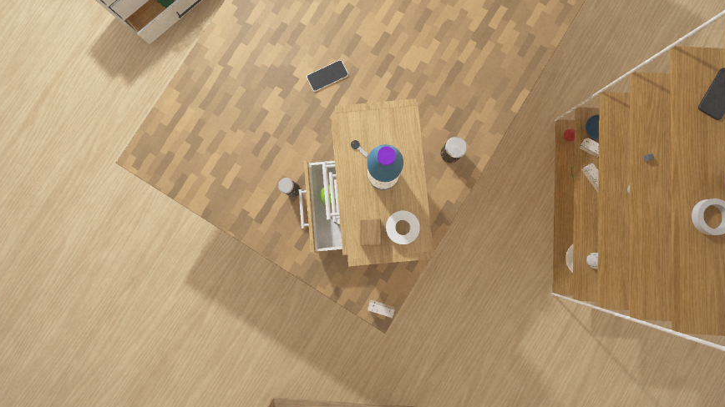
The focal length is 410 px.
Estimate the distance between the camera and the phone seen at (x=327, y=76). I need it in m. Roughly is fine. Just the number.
1.5
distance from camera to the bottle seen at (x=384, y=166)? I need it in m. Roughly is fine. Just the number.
0.7
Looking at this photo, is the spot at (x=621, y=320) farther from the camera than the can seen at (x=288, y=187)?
yes
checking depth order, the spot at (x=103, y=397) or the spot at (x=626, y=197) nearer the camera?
spot at (x=626, y=197)
